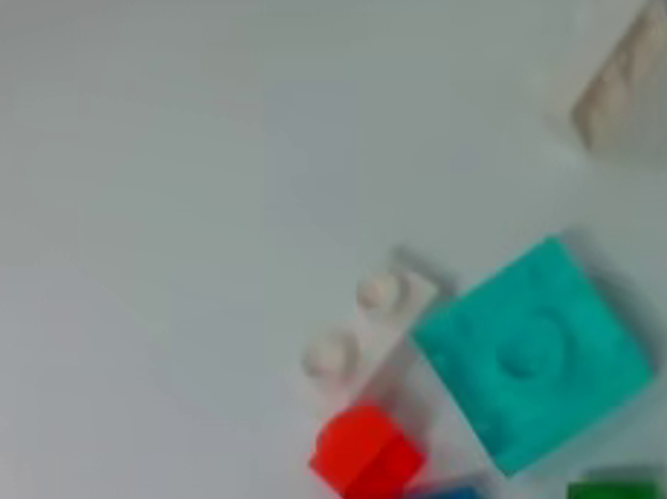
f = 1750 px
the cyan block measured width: 33mm
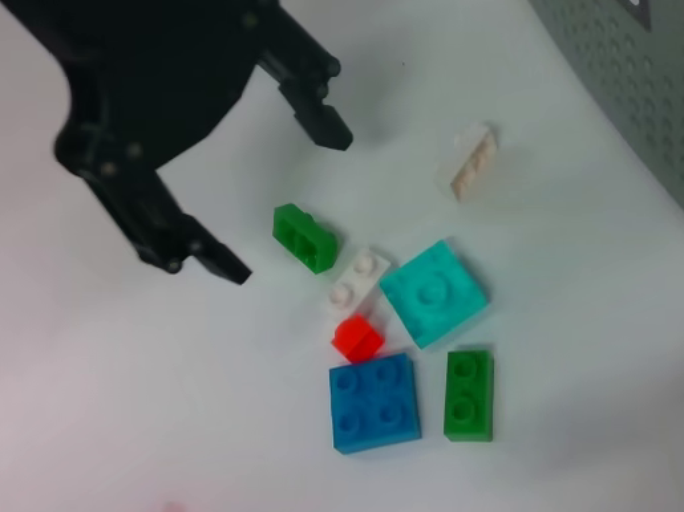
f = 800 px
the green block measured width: 18mm
